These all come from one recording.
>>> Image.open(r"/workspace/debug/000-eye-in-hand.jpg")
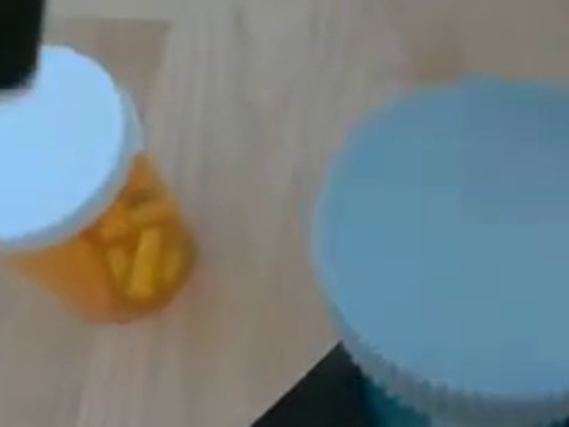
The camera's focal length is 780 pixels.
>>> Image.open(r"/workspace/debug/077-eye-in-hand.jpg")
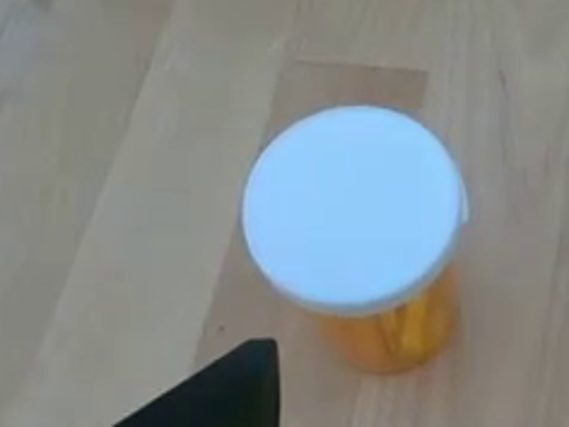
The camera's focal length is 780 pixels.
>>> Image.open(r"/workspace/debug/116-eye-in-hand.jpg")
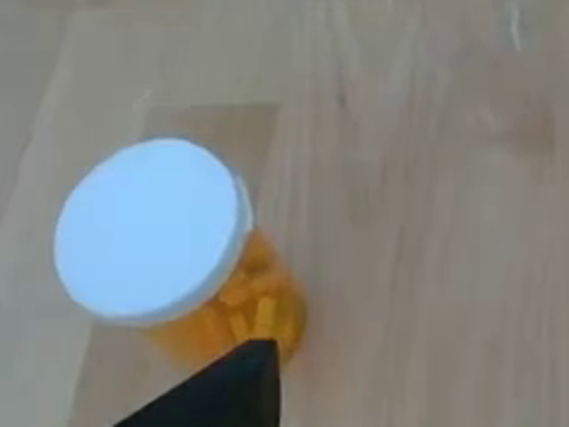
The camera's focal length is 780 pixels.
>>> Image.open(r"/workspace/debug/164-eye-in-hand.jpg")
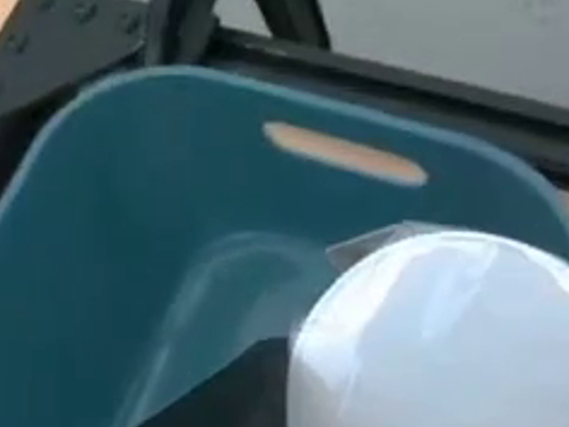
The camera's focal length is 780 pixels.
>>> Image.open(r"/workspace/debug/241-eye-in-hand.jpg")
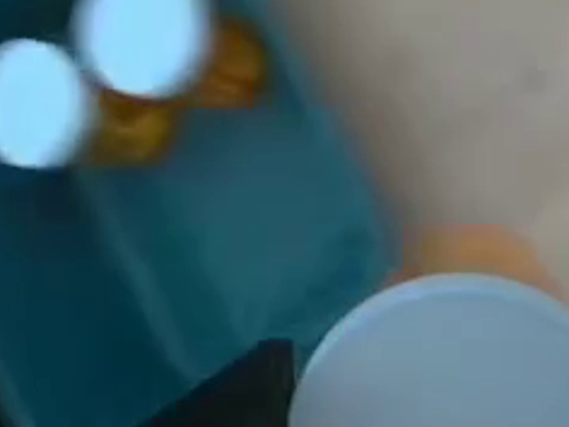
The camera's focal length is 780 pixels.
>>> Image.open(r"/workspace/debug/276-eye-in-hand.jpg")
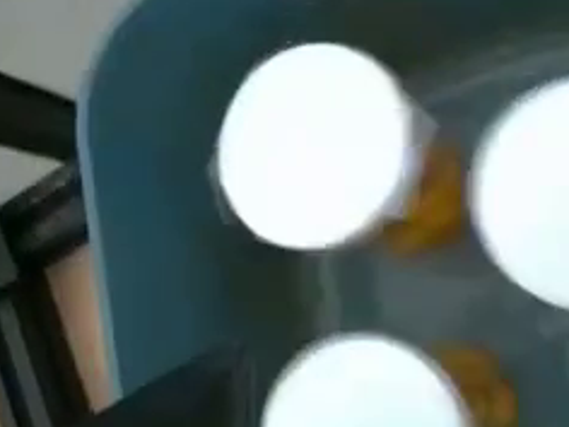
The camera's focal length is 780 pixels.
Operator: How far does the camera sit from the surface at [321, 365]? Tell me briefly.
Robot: Around 15.7 cm.
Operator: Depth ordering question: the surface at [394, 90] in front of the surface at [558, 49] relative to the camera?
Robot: yes
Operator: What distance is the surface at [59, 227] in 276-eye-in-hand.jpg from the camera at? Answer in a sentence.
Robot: It's about 26.7 cm away.
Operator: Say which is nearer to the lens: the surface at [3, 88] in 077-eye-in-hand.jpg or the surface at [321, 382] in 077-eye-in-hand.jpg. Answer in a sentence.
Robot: The surface at [321, 382] in 077-eye-in-hand.jpg sits closer.
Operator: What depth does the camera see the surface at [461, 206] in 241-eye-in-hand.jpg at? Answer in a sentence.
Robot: It's roughly 29.1 cm from the lens.
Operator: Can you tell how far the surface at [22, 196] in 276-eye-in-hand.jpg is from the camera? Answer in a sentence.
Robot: That's 27.2 cm.
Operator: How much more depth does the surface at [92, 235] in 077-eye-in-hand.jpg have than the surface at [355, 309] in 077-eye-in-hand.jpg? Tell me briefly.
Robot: Something like 9.8 cm.
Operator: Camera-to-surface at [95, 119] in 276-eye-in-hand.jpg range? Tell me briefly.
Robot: Roughly 18.2 cm.
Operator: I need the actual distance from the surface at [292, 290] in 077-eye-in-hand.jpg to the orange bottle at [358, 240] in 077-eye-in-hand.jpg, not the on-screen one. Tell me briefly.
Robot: ~1.6 cm
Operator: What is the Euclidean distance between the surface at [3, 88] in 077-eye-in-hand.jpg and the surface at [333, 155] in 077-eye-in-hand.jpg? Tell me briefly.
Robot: 16.3 cm
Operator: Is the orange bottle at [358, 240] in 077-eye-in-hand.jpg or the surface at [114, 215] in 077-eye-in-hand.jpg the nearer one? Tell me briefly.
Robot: The orange bottle at [358, 240] in 077-eye-in-hand.jpg, it seems.
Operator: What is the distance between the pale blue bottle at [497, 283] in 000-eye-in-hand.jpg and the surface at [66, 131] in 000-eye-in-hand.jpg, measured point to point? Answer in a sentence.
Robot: I get 12.6 cm.
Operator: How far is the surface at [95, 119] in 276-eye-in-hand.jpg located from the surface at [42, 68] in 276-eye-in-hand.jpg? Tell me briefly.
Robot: 132.3 cm
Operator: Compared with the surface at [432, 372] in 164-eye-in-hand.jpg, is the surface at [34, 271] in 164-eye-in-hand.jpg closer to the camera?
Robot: no
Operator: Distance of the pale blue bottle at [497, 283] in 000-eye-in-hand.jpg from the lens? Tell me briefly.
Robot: Close to 5.2 cm.
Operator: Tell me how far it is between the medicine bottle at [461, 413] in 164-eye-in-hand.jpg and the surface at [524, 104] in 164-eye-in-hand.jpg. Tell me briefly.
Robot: Somewhere around 16.6 cm.
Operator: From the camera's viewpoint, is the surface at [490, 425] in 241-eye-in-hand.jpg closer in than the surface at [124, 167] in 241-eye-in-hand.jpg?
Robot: yes
